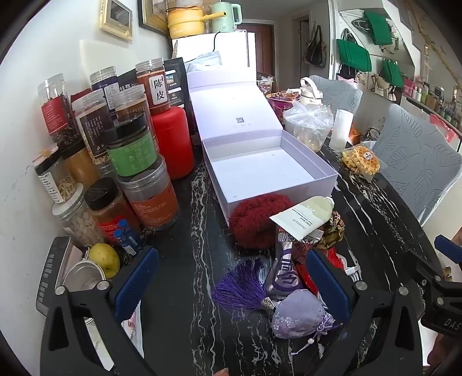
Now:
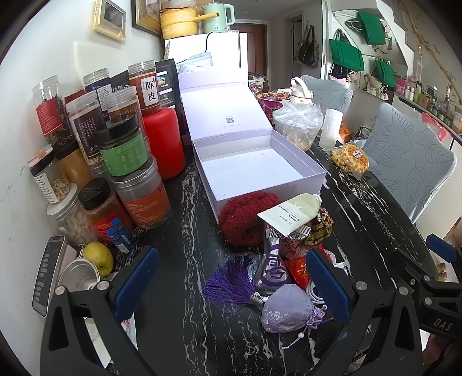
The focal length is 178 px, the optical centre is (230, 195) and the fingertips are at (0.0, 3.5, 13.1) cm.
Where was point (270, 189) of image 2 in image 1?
[282, 191]
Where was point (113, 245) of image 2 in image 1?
[120, 247]
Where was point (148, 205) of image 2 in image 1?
[156, 206]
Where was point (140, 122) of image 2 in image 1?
[148, 121]
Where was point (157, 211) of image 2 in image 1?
[166, 213]
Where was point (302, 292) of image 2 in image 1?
[314, 297]
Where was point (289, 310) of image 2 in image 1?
[300, 316]
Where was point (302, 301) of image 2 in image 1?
[313, 306]
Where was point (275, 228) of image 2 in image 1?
[288, 232]
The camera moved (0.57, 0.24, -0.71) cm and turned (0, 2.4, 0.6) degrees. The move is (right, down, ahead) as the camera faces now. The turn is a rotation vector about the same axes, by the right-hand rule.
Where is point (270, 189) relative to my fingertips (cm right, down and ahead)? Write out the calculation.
Same point in image 1: (282, 191)
Lens distortion: small
Without the rotation = (282, 191) rotated by (0, -2.4, -0.6) degrees = (274, 191)
Parallax in x = 274 - 270 = 4 px, too small to triangulate
Depth ≈ 27.9 cm
Right of the camera = (x - centre x) × depth / focal length = (270 - 230) × 27.9 / 178 = 6.3 cm
Down from the camera = (y - centre y) × depth / focal length = (189 - 195) × 27.9 / 178 = -0.9 cm
From the fingertips = (right, down, depth) - fingertips = (6.3, -0.9, 27.9) - (0.0, 3.5, 13.1) = (6.3, -4.4, 14.8) cm
Between the fingers? no
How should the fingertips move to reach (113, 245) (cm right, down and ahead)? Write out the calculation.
Same point in image 1: (120, 247)
Lens distortion: too large to triangulate
Depth ≈ 26.3 cm
Right of the camera ≈ -21.2 cm
Down from the camera ≈ 9.1 cm
From the fingertips = (right, down, depth) - fingertips = (-21.2, 9.1, 26.3) - (0.0, 3.5, 13.1) = (-21.2, 5.6, 13.2) cm
Between the fingers? no
